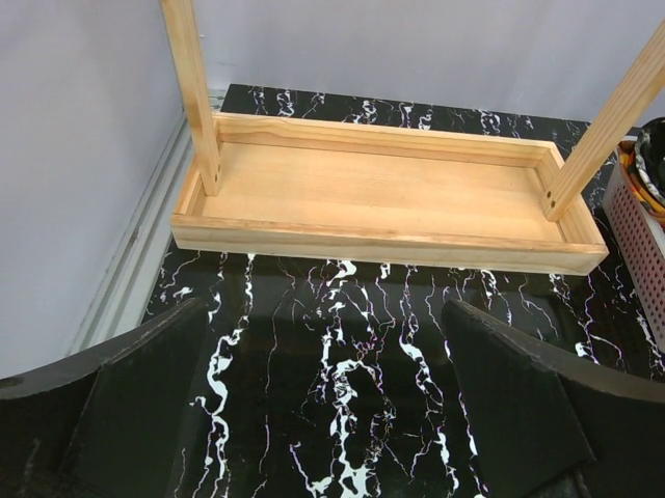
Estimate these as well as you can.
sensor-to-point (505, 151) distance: 669 mm
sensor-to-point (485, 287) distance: 539 mm
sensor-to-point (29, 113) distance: 385 mm
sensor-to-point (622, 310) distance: 535 mm
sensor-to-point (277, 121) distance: 637 mm
